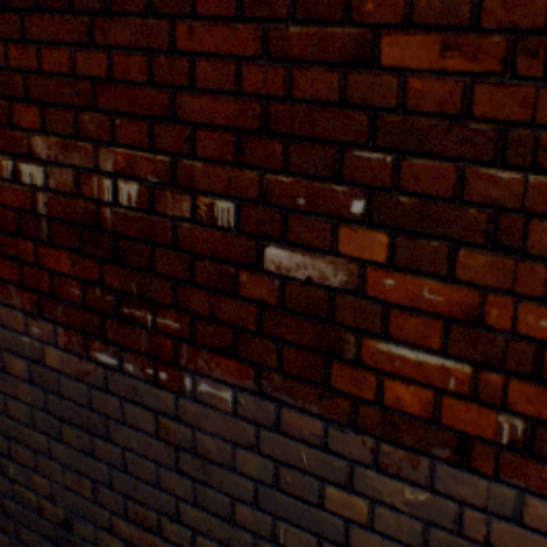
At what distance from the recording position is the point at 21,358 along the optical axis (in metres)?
2.63

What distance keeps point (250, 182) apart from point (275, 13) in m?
0.47

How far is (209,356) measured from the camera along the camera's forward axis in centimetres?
211

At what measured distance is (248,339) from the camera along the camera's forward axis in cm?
201

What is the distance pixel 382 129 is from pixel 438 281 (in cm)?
40

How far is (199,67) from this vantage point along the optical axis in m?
1.79

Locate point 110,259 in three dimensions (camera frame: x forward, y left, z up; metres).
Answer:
(2.21, 0.54, 0.06)

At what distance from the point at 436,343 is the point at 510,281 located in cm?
26

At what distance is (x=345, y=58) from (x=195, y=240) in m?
0.73

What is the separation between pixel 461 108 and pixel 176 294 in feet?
3.50

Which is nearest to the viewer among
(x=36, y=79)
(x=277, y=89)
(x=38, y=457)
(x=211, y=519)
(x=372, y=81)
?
(x=372, y=81)

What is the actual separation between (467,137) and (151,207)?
101 centimetres

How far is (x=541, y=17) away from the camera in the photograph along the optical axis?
1.31 m

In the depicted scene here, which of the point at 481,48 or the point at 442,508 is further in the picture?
the point at 442,508

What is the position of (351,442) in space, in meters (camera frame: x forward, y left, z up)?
(1.93, -0.22, -0.46)

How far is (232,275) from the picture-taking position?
1965 millimetres

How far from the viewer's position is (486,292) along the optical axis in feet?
5.17

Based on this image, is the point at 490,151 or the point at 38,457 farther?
the point at 38,457

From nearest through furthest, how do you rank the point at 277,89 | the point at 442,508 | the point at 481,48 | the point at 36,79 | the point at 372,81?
1. the point at 481,48
2. the point at 372,81
3. the point at 277,89
4. the point at 442,508
5. the point at 36,79

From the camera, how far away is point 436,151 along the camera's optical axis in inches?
59.9

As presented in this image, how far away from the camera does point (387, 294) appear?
1.72 m

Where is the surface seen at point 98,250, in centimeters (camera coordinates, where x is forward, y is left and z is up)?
(223, 58, 9)

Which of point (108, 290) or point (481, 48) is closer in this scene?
point (481, 48)
